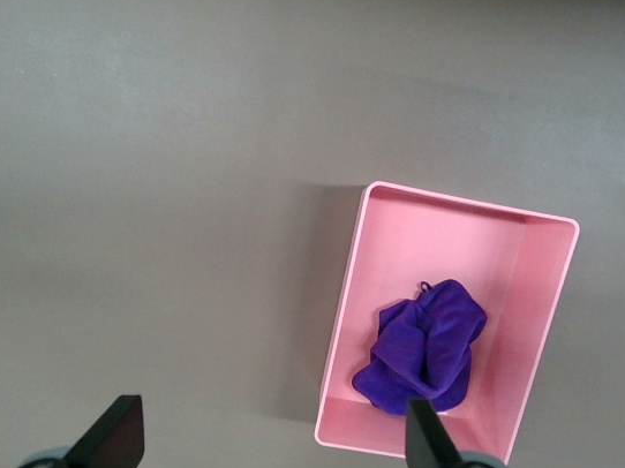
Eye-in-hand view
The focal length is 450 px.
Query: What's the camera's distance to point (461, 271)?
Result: 600 mm
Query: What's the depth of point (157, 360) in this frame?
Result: 614 mm
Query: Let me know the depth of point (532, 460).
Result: 650 mm
